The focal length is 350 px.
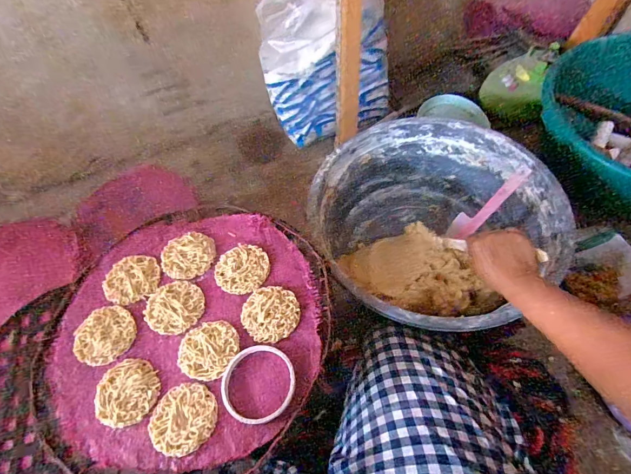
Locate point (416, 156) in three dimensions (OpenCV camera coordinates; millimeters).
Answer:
(212, -167, 741)

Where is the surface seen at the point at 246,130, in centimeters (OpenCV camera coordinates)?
(-18.5, -28.4, 96.0)

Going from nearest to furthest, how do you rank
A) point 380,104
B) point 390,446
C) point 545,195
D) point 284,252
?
point 390,446, point 284,252, point 545,195, point 380,104

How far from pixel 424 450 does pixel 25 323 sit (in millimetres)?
807

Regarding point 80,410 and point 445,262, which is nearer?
point 80,410

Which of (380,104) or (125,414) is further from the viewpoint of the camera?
(380,104)

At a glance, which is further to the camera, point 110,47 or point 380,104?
point 380,104

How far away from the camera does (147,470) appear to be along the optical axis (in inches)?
14.69

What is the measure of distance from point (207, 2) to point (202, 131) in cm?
27.6

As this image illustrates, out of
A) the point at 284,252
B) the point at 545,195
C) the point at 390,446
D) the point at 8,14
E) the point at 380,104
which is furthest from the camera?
the point at 380,104

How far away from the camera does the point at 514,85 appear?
0.87m

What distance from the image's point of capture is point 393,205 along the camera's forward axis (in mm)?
819

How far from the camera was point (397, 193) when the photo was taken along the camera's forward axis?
811mm

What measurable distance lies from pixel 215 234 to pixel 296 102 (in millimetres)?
450

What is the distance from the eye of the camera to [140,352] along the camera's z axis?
0.45 m

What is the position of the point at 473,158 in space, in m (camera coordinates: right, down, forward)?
(0.314, -0.153, 0.697)

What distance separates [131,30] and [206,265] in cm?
57.0

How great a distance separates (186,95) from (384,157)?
1.656 feet

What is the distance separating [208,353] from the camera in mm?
431

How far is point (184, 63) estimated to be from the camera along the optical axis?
82.7 cm

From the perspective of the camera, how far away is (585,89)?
2.616 feet

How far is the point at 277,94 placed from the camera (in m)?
0.82

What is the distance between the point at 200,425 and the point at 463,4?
1.07 m
